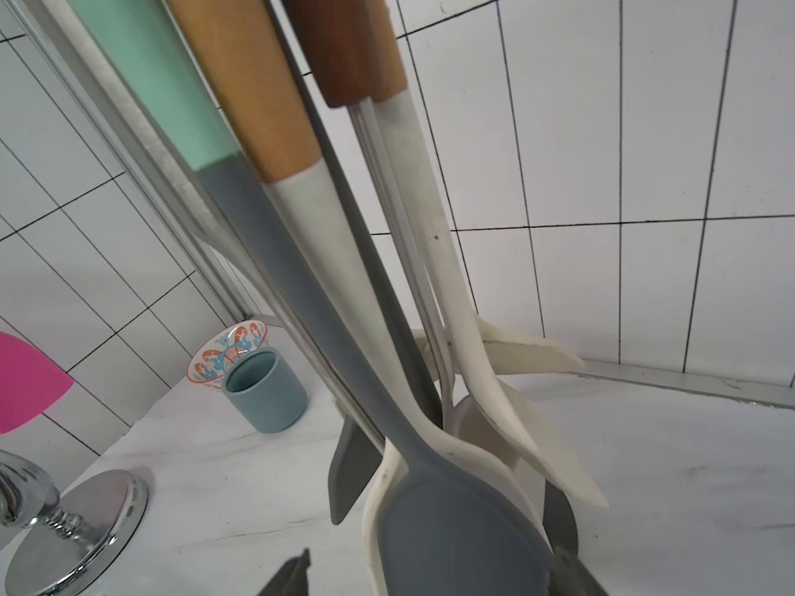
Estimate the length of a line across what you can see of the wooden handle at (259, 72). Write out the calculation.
True size: about 1.7 cm
Edges: (216, 95), (285, 59)
Size in pixels = sqrt((285 - 216)^2 + (95 - 59)^2) = 78 px
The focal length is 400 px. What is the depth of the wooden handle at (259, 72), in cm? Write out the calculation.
Distance from the camera = focal length * true size / size in pixels = 400 * 1.7 / 78 = 8.7 cm
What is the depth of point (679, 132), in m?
0.27
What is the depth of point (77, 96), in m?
0.54
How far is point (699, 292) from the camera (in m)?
0.33
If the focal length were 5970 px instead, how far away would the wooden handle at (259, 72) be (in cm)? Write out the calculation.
Distance from the camera = focal length * true size / size in pixels = 5970 * 1.7 / 78 = 130.1 cm
